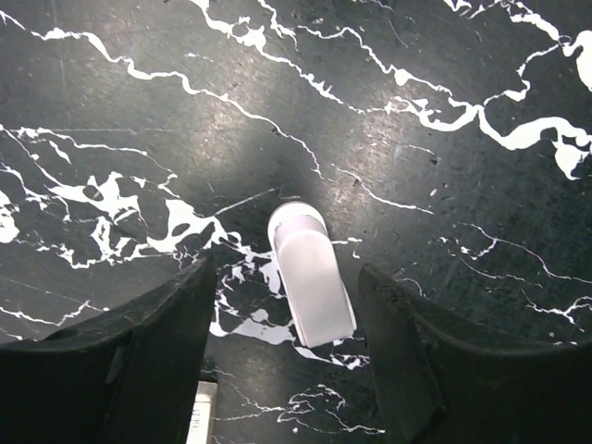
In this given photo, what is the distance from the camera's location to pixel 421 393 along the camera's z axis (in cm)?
6.8

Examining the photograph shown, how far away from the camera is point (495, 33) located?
0.167 meters

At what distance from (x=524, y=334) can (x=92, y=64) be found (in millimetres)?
259

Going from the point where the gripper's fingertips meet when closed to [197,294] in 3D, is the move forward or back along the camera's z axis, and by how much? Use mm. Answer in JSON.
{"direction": "back", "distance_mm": 39}

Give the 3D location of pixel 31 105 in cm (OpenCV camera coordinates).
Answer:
(-11.3, -5.2, 15.8)

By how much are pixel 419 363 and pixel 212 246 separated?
126 millimetres

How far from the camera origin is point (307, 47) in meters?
0.162

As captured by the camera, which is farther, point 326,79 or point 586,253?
point 586,253

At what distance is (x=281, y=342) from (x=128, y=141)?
12.5cm

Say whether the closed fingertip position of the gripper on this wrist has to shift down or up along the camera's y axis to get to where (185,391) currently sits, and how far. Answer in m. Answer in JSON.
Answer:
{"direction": "down", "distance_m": 0.026}

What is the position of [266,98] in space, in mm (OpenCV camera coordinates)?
(-10, -57, 165)

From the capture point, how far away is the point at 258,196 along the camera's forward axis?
0.174 metres

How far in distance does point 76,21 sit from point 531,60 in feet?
0.678

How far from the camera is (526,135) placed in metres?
0.178

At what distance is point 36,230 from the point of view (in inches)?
6.66

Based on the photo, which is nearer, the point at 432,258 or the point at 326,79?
the point at 326,79

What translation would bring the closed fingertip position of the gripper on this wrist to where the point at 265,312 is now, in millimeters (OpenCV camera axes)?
(-10, 26, 38)

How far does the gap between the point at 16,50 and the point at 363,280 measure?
17.2 cm

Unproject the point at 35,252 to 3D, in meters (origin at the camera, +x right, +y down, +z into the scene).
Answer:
(-0.121, 0.014, 0.171)

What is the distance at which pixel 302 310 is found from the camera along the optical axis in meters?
0.150

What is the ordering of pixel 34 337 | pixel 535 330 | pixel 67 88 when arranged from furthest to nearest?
pixel 535 330
pixel 34 337
pixel 67 88

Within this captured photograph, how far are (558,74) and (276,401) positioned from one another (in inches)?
8.67

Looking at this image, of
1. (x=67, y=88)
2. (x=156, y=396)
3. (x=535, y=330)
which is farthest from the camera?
(x=535, y=330)

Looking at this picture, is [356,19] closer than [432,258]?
Yes

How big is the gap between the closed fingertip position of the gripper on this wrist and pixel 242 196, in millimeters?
45

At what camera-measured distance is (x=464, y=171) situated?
180mm

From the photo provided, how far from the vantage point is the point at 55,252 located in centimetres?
17.2
